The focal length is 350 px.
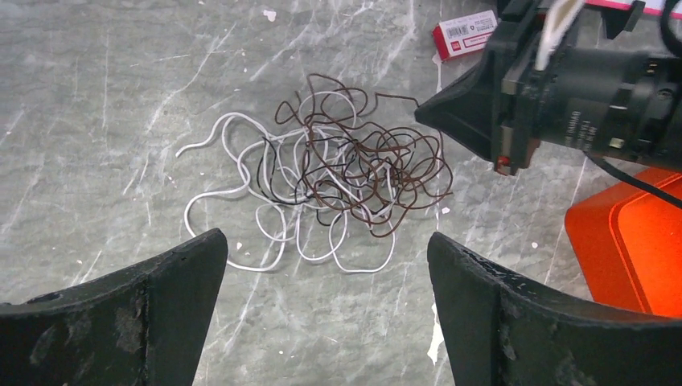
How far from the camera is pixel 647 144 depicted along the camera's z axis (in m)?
0.18

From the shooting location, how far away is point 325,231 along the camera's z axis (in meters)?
0.33

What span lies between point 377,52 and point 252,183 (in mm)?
184

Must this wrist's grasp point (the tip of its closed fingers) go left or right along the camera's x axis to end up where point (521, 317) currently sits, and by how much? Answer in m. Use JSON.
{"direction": "right", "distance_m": 0.044}

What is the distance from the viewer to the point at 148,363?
8.8 centimetres

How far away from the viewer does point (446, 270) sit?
12.2cm

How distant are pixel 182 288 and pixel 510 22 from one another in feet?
0.68

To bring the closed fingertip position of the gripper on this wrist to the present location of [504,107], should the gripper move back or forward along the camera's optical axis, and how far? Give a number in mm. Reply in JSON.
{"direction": "forward", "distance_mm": 60}

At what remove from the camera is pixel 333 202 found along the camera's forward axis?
1.085 ft

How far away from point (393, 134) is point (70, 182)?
289 mm

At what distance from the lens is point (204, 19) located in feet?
1.05

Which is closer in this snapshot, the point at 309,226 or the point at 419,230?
the point at 309,226

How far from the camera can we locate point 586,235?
362mm

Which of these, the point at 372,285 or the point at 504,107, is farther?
the point at 372,285

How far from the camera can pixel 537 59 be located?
178 mm

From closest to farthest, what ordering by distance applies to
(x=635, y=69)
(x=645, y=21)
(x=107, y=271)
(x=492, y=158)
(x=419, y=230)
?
(x=635, y=69) < (x=492, y=158) < (x=107, y=271) < (x=419, y=230) < (x=645, y=21)

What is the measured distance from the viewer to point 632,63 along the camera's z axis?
0.18 meters

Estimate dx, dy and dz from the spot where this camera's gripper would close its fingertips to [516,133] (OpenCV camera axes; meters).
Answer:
(0.113, -0.054, 0.059)

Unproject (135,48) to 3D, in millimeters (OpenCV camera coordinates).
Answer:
(-181, -130, 304)

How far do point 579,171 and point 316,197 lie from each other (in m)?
0.31

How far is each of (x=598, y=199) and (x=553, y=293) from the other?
37.5 cm

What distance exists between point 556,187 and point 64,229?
482mm

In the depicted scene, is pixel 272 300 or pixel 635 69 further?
pixel 272 300

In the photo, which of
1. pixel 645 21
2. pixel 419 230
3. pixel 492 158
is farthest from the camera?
pixel 645 21

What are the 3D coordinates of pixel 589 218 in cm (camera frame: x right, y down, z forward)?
(26.0, 2.4, 35.7)

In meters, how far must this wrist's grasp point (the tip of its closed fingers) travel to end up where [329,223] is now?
0.18

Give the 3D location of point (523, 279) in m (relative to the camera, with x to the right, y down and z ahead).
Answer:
(0.050, 0.023, 0.093)
